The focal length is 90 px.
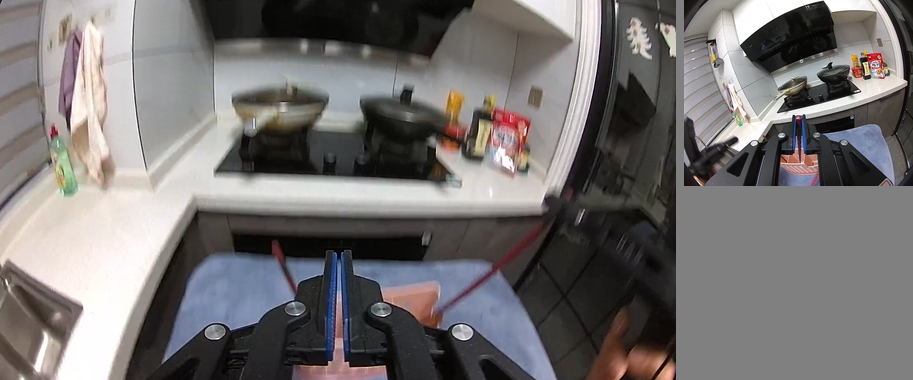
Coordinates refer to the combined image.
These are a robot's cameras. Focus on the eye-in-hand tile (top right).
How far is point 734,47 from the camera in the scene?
1.990 ft

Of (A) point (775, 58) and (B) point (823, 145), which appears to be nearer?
(B) point (823, 145)

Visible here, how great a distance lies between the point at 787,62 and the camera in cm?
98.3

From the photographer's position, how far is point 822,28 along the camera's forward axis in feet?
1.938

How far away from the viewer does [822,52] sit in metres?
0.875

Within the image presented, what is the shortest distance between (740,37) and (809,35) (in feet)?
2.371

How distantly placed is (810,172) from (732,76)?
905 mm

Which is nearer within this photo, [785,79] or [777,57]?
[777,57]

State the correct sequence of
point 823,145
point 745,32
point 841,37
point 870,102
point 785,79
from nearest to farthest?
point 823,145
point 870,102
point 745,32
point 841,37
point 785,79

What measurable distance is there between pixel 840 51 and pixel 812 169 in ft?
3.666

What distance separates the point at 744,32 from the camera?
599 mm

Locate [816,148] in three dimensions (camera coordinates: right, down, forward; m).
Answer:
(0.014, 0.043, 0.062)

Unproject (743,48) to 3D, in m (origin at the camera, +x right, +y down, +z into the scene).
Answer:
(-0.578, -0.496, 0.681)

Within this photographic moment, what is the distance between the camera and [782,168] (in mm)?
328

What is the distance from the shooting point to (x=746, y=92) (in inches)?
28.12

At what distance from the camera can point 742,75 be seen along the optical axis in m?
0.704

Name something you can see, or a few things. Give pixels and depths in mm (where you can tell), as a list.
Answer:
- red chopstick (798, 137)
- pink utensil basket (798, 167): 237 mm

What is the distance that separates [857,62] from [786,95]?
0.906m
